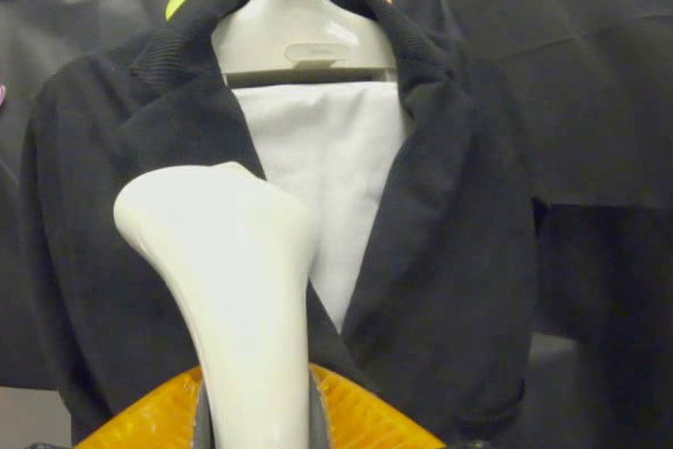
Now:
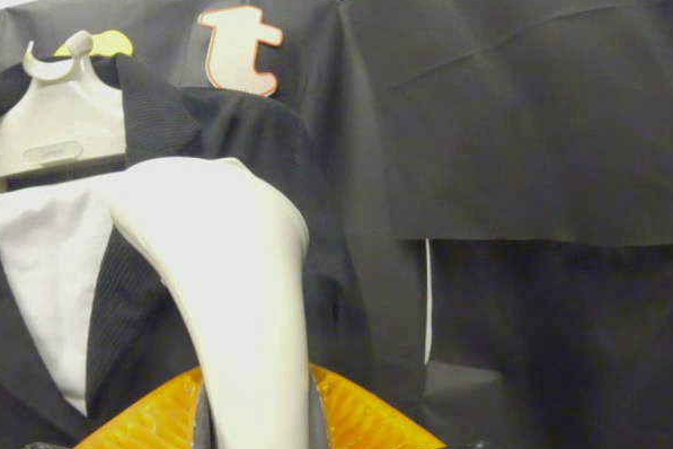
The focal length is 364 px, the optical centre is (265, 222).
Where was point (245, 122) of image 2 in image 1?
[469, 62]
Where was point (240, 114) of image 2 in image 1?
[465, 55]
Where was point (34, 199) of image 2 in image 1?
[300, 93]
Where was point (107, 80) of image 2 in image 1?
[340, 3]
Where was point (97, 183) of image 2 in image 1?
[367, 86]
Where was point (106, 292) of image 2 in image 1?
[408, 188]
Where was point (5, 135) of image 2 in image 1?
[239, 34]
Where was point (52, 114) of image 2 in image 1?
[298, 20]
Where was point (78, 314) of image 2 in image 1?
[350, 221]
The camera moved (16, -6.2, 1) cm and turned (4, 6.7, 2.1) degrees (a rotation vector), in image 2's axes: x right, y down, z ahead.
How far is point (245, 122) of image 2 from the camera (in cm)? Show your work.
Match in image 1: (469, 62)
Lens distortion: too large to triangulate
Estimated depth ≈ 27.6 cm
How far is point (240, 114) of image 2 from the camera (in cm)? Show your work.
Match in image 1: (465, 55)
Lens distortion: too large to triangulate
Estimated depth ≈ 27.9 cm
